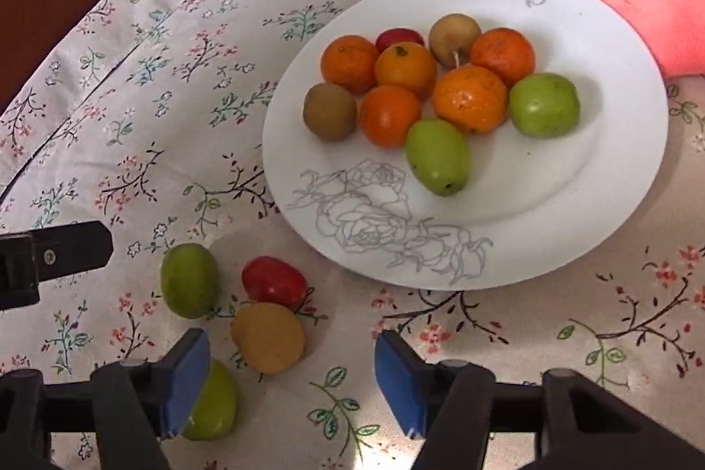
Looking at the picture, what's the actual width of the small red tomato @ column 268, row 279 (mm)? 19
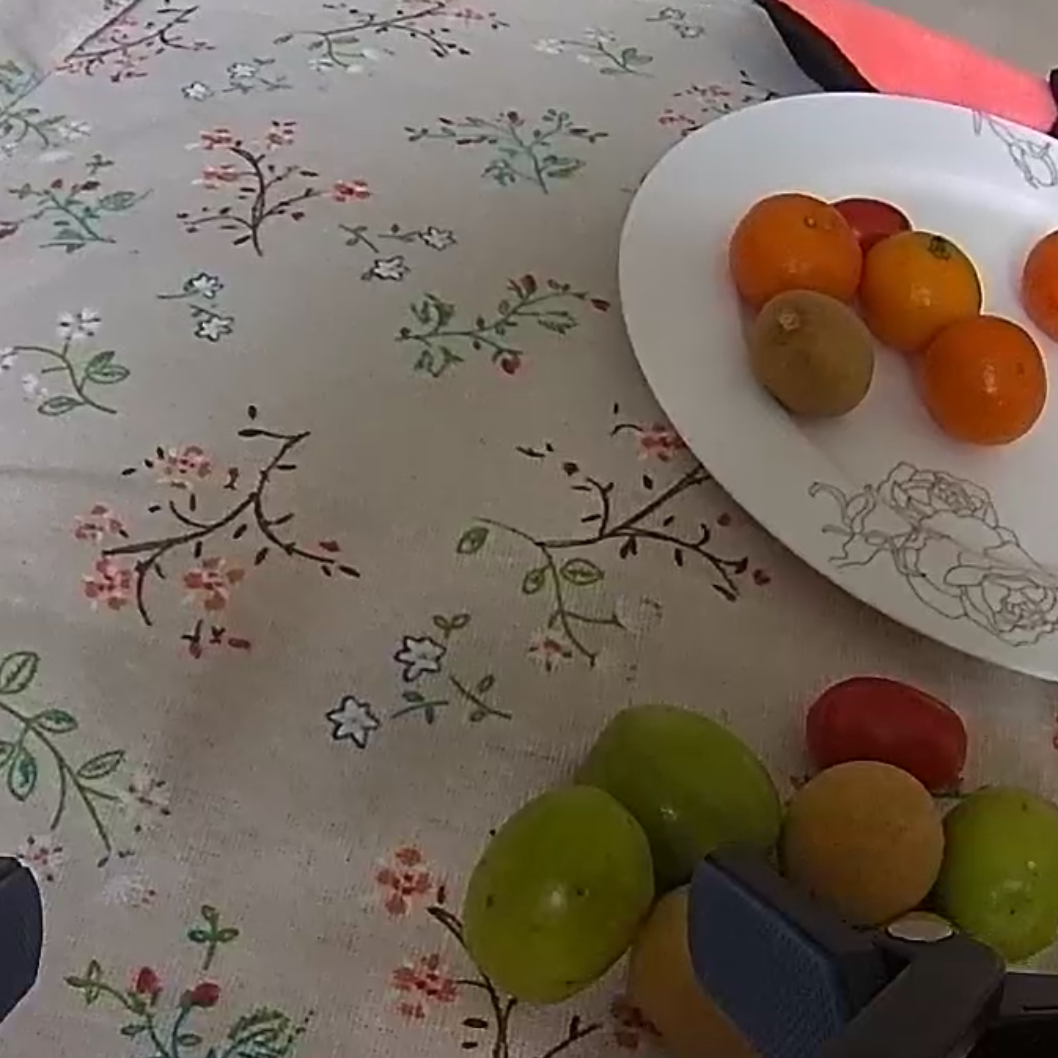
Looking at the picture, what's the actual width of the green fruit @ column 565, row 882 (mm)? 33
